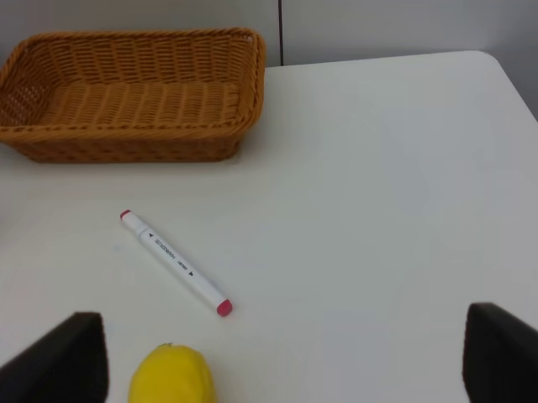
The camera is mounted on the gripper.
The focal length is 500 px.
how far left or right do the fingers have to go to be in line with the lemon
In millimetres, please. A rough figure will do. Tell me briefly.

66 millimetres left, approximately.

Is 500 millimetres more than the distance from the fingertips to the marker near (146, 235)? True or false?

True

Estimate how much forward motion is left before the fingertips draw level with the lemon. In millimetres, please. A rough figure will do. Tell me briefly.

About 170 millimetres along the axis.

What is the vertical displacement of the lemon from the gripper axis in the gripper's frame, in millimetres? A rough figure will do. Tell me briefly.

Approximately 158 millimetres down.

